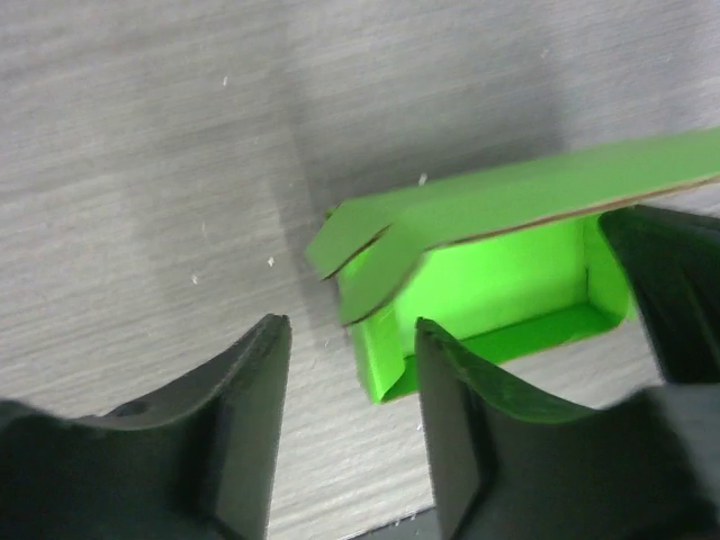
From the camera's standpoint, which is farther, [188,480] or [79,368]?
[79,368]

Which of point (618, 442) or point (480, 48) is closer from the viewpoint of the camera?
point (618, 442)

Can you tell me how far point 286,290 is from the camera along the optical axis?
0.209 metres

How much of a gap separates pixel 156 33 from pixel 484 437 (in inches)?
7.24

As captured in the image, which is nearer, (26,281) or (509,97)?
(26,281)

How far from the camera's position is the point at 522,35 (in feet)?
0.662

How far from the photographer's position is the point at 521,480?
5.8 centimetres

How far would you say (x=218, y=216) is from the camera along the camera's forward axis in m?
0.193

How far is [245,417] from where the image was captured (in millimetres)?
91

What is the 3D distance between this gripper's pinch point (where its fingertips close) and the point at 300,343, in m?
0.075

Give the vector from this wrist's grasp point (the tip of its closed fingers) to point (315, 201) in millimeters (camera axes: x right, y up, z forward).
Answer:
(-17, 50, 52)

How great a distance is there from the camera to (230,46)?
177 mm

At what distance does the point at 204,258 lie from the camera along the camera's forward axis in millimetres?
196

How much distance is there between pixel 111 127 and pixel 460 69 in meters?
0.151

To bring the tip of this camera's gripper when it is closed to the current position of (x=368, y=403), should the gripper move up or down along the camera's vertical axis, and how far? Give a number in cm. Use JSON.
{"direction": "down", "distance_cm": 5.2}

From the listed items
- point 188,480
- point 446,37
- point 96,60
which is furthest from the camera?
point 446,37

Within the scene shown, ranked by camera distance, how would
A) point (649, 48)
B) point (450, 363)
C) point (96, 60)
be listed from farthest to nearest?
point (649, 48)
point (96, 60)
point (450, 363)

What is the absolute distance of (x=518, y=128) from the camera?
0.213m

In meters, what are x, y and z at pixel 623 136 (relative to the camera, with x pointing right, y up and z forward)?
(0.136, 0.070, 0.227)

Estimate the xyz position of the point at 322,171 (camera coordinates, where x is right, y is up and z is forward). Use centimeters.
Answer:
(-1.7, 4.5, 19.8)

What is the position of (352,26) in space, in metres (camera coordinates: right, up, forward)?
(-0.004, 0.104, 0.185)

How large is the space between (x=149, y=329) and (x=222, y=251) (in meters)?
0.049

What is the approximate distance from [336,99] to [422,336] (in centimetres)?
11.6

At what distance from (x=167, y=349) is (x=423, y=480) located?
0.534 feet

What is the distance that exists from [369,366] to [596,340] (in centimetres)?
15.5

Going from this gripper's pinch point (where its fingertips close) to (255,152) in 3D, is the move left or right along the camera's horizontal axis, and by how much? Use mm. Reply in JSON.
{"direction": "left", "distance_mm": 42}

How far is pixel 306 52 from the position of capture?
183 millimetres
